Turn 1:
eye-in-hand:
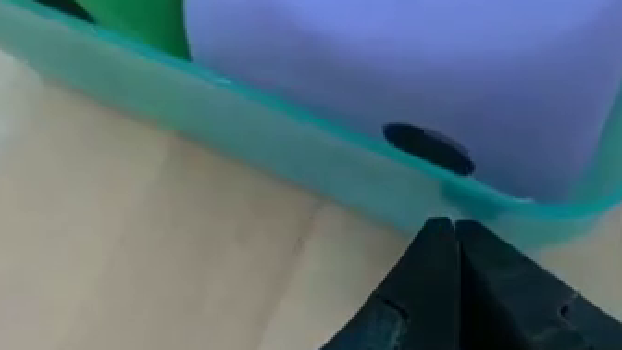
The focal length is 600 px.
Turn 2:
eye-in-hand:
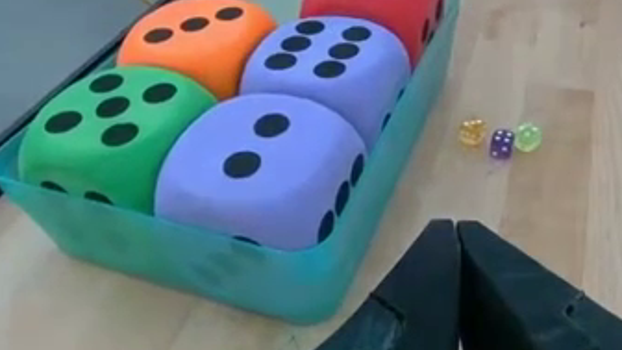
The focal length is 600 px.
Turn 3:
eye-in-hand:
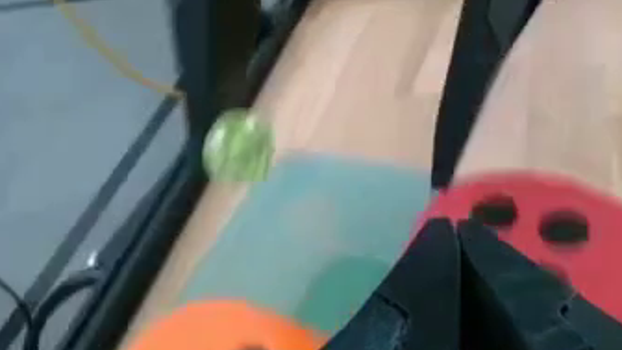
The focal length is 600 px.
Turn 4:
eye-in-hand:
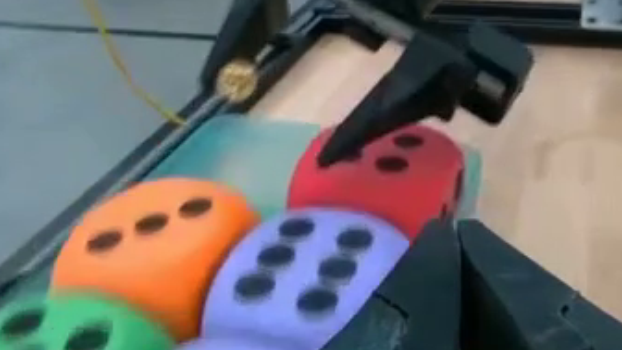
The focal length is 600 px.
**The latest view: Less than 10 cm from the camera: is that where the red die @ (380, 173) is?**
No

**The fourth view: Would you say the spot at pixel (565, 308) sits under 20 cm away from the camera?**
Yes

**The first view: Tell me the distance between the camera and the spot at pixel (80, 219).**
Roughly 17.4 cm

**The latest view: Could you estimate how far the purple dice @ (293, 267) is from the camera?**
Roughly 26.0 cm

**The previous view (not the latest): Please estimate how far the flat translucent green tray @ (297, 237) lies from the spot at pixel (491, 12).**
Roughly 15.6 cm

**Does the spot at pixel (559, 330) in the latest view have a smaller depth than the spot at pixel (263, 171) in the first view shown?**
Yes

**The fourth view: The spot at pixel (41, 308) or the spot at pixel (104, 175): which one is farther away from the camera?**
The spot at pixel (104, 175)

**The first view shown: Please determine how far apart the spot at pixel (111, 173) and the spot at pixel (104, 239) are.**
Roughly 1.9 cm

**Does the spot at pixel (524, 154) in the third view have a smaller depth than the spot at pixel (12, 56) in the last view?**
Yes

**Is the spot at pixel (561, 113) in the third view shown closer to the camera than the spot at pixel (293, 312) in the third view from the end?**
No

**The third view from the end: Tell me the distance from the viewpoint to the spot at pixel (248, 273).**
Roughly 27.5 cm

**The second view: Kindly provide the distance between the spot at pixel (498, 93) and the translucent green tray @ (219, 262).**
Roughly 24.0 cm

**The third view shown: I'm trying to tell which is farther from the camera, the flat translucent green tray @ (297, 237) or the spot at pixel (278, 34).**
The spot at pixel (278, 34)

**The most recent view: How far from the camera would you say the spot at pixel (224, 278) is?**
Roughly 26.1 cm

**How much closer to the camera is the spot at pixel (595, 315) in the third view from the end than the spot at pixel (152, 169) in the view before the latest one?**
180.0 cm

